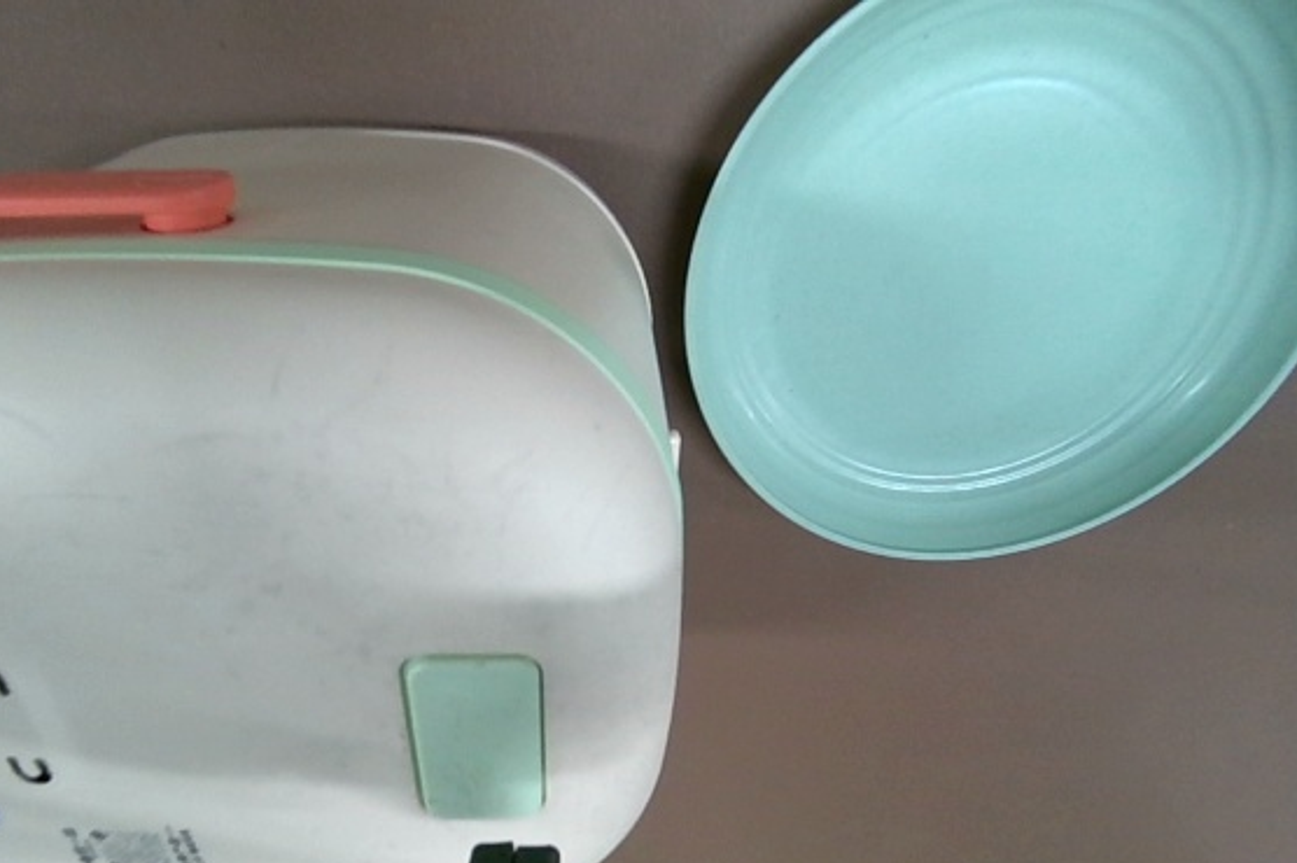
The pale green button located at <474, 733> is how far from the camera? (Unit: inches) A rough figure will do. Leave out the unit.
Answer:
7
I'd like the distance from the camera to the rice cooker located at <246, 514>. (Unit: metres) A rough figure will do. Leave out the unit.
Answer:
0.15
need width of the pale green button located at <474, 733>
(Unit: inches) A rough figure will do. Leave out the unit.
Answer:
1
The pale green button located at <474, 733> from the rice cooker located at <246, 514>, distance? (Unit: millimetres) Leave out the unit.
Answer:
59
